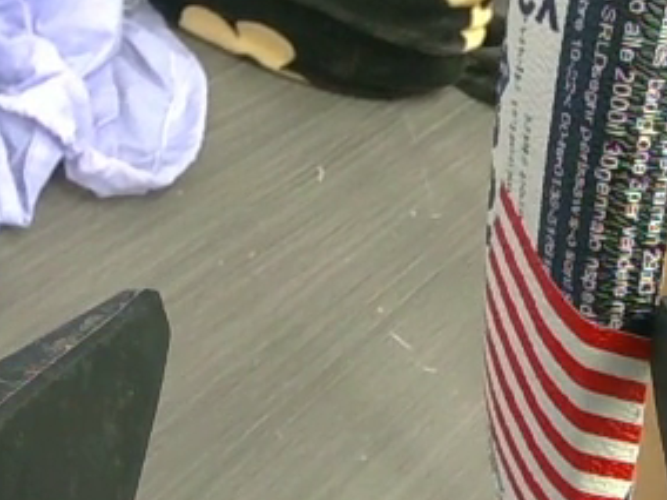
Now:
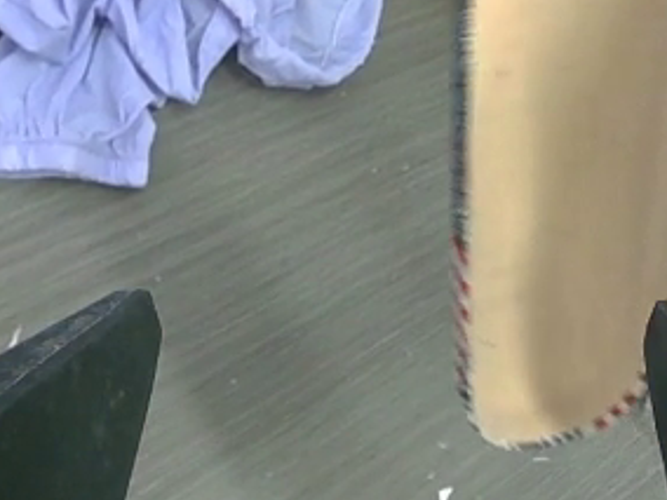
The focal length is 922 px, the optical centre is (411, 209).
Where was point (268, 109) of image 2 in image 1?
[105, 219]
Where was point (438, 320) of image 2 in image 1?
[305, 398]
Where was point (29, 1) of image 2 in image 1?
out of view
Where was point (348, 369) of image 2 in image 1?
[221, 463]
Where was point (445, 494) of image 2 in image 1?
out of view
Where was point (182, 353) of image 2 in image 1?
hidden
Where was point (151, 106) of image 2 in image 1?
out of view
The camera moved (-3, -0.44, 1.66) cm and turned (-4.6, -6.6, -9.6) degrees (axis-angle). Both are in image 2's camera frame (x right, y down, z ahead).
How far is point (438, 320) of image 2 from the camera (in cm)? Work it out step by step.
Match in image 1: (305, 398)
Lens distortion: small
Without the rotation = (305, 398) rotated by (4.6, 6.6, 9.6) degrees = (389, 310)
Shift in x = 389 − 438 = -49 px
Pixels from centre = 389 − 411 = -22 px
Depth = (focal length × move right − pixels from centre × move ahead) / shift = (922 × (-3) − (-22) × 1.66) / (-49) = (-2766 − (-36.52)) / (-49) = -2729.48 / (-49) = 55.7 cm
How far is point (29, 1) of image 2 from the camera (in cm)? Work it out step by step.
Match in image 1: out of view, so can't triangulate
Depth by eye ≈ 48.9 cm
